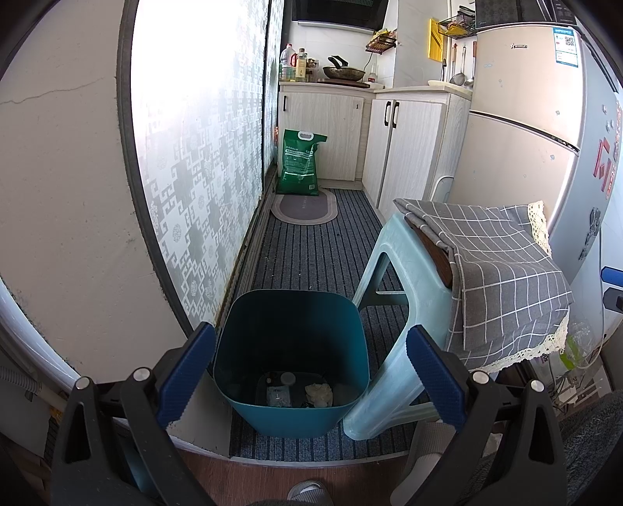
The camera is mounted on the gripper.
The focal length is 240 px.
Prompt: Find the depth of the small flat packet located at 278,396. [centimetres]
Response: Roughly 48.9 centimetres from the viewpoint.

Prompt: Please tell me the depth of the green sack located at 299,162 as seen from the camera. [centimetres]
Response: It's roughly 136.2 centimetres from the lens.

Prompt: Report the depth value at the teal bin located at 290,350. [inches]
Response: The teal bin located at 290,350 sits about 19.8 inches away.

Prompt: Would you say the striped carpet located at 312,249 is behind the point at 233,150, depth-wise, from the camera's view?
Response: yes

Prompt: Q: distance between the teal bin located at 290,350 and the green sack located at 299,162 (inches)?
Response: They're about 45.7 inches apart.

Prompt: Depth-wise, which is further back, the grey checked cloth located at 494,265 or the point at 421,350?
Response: Probably the grey checked cloth located at 494,265.

